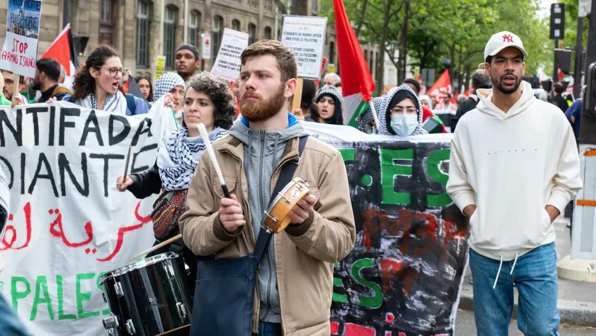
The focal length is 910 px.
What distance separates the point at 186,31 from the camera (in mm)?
35156

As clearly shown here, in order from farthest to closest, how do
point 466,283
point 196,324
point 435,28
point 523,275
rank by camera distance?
1. point 435,28
2. point 466,283
3. point 523,275
4. point 196,324

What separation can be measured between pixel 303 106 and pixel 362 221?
2419 millimetres

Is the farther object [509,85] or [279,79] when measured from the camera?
[509,85]

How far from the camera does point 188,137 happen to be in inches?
198

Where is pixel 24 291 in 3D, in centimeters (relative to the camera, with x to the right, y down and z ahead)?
(-188, 85, 627)

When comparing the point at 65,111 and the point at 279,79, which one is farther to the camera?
the point at 65,111

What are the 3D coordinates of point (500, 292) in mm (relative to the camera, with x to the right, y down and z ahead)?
(1015, 625, 4574)

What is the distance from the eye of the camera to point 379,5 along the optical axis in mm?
42219

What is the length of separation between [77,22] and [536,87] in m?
16.8

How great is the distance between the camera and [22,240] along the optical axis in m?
6.31

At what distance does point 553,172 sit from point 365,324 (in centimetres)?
166

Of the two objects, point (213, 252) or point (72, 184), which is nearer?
point (213, 252)

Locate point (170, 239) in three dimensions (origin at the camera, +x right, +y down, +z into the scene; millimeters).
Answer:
(-670, 376, 4801)

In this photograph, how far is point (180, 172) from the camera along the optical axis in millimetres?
4938

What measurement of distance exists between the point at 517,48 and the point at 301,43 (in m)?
4.50

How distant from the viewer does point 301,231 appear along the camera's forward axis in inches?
123

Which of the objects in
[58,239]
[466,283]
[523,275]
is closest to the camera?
[523,275]

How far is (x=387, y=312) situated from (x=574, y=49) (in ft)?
88.8

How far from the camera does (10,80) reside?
9.05 meters

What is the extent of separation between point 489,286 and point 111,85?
3381 millimetres

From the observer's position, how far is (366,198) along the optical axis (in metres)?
5.67

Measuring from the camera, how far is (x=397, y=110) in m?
5.80
